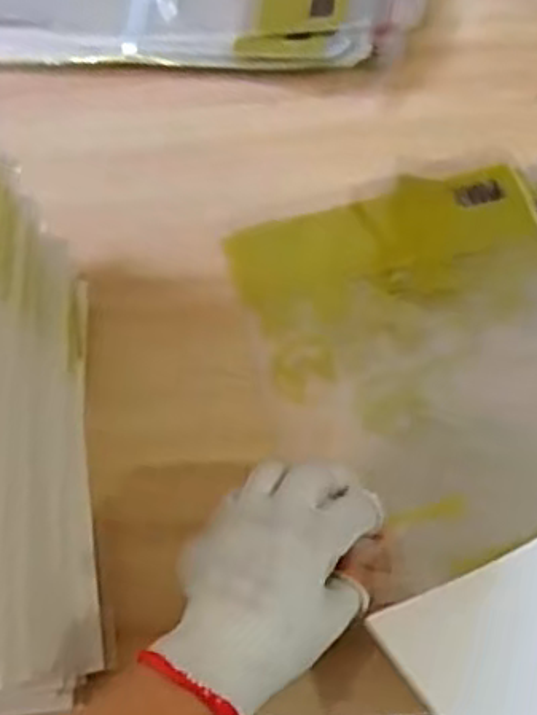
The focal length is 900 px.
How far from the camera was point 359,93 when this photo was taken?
707 mm

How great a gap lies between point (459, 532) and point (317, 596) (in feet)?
0.412

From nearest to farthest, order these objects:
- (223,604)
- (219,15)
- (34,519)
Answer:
(223,604) < (34,519) < (219,15)

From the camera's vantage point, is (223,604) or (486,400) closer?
(223,604)

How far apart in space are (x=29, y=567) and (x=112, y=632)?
2.68 inches

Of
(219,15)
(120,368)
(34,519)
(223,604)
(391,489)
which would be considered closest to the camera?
(223,604)

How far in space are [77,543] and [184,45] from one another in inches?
15.95

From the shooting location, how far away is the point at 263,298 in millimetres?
628

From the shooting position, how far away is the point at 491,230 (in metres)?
0.636

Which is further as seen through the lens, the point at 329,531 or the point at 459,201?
the point at 459,201

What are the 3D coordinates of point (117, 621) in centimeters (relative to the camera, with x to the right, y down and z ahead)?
(-8.5, 15.0, 50.6)

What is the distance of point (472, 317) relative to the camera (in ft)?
1.977

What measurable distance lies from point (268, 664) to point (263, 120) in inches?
16.23

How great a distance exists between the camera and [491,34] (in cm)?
73.5

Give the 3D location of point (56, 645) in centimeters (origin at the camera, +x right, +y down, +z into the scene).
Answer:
(-11.1, 15.2, 47.2)

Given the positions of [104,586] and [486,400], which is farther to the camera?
[486,400]

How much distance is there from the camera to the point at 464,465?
55.5 cm

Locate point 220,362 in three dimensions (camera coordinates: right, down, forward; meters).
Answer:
(-0.030, 0.006, 0.613)

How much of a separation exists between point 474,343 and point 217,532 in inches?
9.14

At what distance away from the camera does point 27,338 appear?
533 millimetres

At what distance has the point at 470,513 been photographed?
0.540 meters

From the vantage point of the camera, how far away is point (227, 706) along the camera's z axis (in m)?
0.410

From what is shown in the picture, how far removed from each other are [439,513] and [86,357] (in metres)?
0.249
